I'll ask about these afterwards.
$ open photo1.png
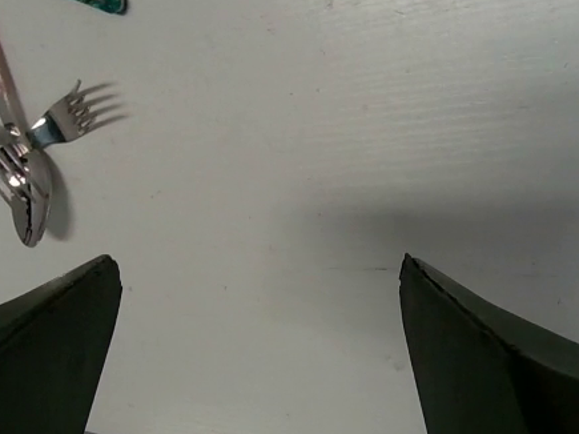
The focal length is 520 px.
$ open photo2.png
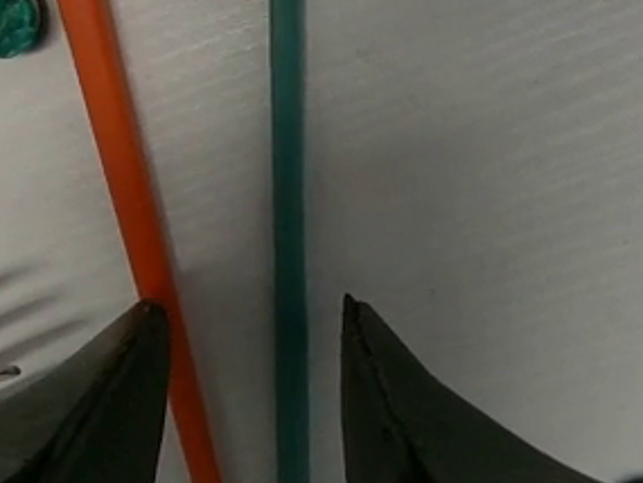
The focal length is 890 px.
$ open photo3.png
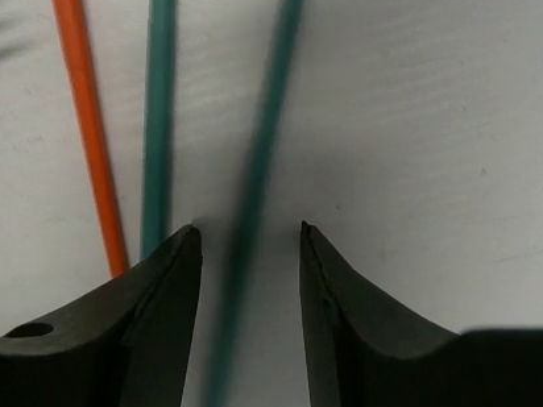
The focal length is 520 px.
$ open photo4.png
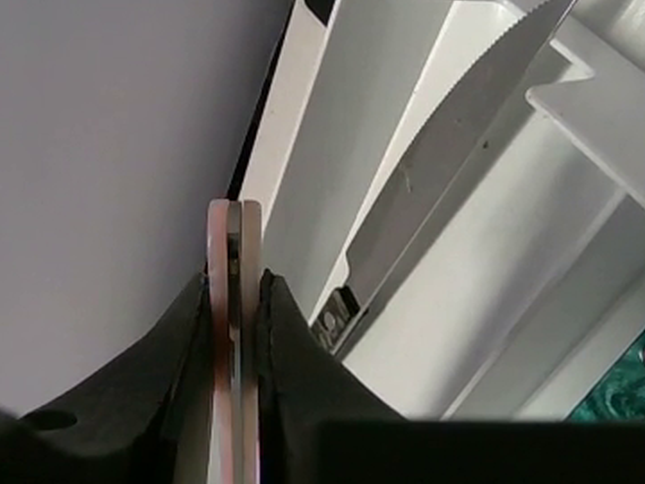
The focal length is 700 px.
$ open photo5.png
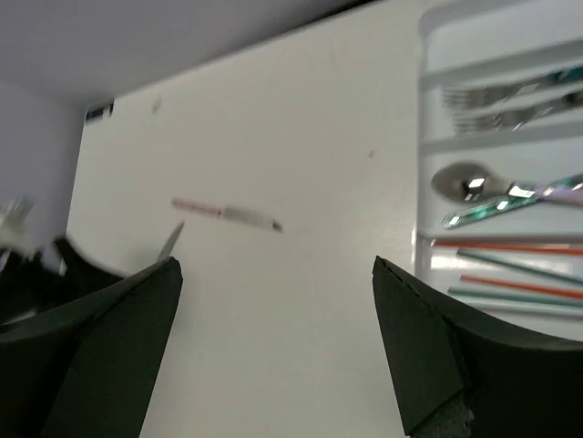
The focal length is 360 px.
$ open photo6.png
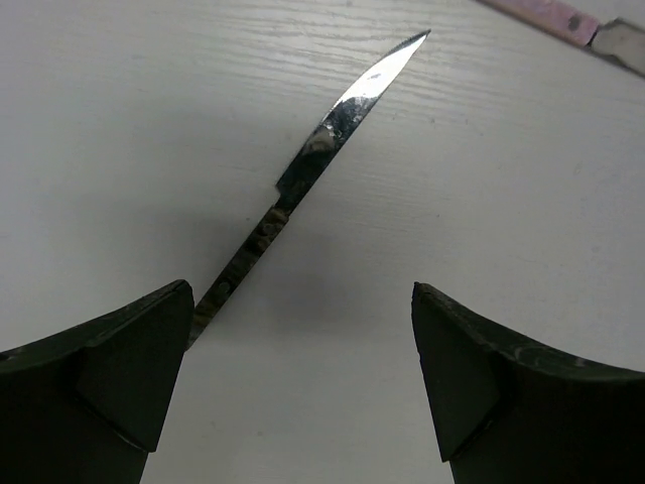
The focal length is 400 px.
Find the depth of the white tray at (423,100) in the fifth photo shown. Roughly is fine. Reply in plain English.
It's about 42 centimetres away.
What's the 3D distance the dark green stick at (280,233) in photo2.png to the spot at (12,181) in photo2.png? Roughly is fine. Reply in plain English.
About 5 centimetres.
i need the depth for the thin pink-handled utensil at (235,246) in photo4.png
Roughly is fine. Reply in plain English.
It's roughly 13 centimetres from the lens.
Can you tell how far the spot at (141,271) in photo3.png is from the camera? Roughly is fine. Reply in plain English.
It's 11 centimetres away.
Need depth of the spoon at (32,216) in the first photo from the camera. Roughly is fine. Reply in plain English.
Close to 33 centimetres.
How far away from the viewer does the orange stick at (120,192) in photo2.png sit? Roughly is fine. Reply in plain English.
It's 14 centimetres away.
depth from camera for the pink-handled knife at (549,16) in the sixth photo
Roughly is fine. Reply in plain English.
Approximately 19 centimetres.
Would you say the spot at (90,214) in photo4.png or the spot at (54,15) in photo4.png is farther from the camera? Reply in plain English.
Probably the spot at (90,214) in photo4.png.
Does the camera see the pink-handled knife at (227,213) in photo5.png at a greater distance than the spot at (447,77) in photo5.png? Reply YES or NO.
YES.
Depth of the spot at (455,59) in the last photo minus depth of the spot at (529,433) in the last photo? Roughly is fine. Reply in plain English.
Roughly 13 centimetres farther from the camera.
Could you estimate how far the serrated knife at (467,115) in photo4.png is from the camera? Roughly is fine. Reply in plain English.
Its depth is about 18 centimetres.
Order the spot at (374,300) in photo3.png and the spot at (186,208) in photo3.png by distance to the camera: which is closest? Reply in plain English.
The nearer one is the spot at (374,300) in photo3.png.
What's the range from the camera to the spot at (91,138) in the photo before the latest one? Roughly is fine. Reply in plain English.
Looks like 83 centimetres.
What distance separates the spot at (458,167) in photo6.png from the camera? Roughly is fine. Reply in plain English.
I'd estimate 22 centimetres.
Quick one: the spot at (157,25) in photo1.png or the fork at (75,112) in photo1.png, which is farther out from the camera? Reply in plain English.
The fork at (75,112) in photo1.png.
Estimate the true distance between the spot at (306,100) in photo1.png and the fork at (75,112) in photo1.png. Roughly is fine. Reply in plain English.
I get 15 centimetres.
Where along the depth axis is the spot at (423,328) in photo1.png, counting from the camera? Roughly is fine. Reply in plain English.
Its depth is about 13 centimetres.
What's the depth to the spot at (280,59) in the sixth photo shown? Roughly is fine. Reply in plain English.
It's roughly 20 centimetres from the lens.
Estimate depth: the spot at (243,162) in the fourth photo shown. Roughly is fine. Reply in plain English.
Close to 32 centimetres.
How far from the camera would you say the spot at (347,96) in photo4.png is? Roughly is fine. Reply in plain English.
Depth: 19 centimetres.
